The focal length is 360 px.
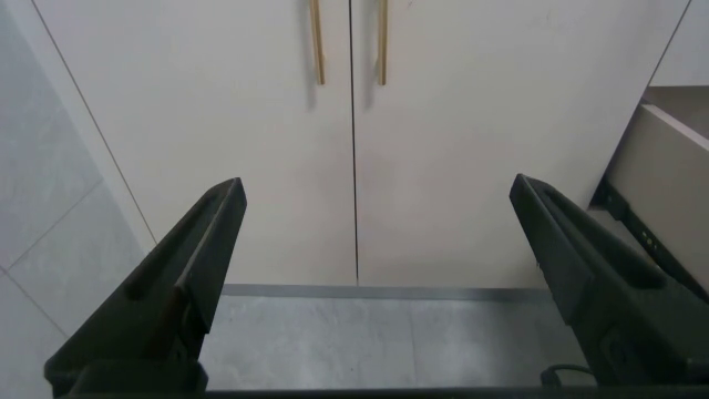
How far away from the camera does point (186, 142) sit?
534mm

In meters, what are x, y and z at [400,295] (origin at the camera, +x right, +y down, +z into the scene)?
(0.109, 0.212, 0.833)

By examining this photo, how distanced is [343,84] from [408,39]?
3.79 inches

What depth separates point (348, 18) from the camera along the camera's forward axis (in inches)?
16.68

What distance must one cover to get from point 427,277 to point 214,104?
0.489 metres

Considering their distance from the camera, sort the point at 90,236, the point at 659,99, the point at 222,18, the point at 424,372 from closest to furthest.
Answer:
1. the point at 222,18
2. the point at 659,99
3. the point at 90,236
4. the point at 424,372

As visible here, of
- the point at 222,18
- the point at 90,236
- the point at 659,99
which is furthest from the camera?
the point at 90,236

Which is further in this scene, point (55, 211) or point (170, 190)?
point (170, 190)

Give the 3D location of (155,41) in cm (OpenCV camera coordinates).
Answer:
(-24.1, -19.7, 44.5)

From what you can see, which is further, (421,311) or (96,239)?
(421,311)

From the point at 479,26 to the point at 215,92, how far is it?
0.340 metres

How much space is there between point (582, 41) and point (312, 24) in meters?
0.317

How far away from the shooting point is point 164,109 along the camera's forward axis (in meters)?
0.502

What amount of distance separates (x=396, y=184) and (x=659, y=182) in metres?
0.342

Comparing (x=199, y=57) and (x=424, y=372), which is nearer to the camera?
(x=199, y=57)

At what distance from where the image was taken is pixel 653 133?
18.50 inches

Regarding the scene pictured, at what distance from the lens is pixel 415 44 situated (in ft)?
1.442

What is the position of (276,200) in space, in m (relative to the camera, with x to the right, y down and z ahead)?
(-0.125, -0.004, 0.599)

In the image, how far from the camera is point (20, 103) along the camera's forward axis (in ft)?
1.465

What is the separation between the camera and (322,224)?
24.90 inches

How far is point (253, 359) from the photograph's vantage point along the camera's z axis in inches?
29.54

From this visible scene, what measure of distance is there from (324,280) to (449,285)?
0.250m

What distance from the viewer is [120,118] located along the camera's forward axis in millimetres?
513
